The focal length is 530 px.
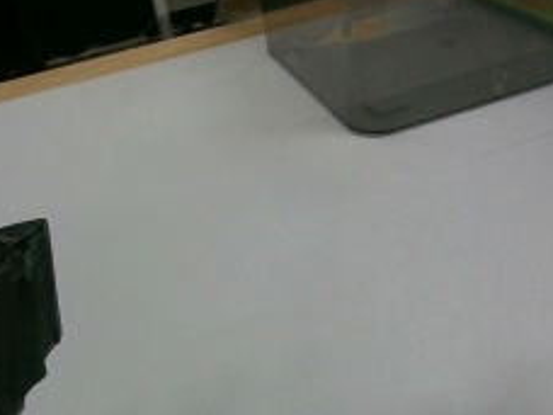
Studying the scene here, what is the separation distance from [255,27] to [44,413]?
0.353m

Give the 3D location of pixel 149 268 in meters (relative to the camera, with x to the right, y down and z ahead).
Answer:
(-0.058, 0.028, 0.238)

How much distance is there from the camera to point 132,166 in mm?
306

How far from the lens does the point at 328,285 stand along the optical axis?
0.716 feet

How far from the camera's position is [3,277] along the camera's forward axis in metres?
0.070

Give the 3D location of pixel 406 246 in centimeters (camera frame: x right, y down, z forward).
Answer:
(5.7, 1.7, 23.1)

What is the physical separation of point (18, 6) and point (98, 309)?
1480 mm

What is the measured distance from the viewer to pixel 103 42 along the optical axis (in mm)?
1686

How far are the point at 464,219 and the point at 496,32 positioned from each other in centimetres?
11.4

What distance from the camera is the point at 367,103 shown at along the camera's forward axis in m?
0.290

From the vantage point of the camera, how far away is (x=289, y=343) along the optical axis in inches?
7.79

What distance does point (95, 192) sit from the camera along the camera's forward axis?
28.8 centimetres

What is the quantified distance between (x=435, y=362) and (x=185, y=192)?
15.4cm

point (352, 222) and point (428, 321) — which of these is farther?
point (352, 222)

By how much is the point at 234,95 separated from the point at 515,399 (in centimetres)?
25.6

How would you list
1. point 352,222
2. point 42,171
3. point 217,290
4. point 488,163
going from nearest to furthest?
point 217,290, point 352,222, point 488,163, point 42,171

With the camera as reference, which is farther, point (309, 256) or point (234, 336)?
point (309, 256)

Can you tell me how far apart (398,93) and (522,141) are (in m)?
0.070

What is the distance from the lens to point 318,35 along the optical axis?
12.06 inches

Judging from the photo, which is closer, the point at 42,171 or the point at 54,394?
the point at 54,394

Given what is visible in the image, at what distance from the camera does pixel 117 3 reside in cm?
163.2

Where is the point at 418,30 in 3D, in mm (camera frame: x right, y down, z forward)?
(71, -89, 269)

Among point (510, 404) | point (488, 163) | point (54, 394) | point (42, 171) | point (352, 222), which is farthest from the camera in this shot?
point (42, 171)
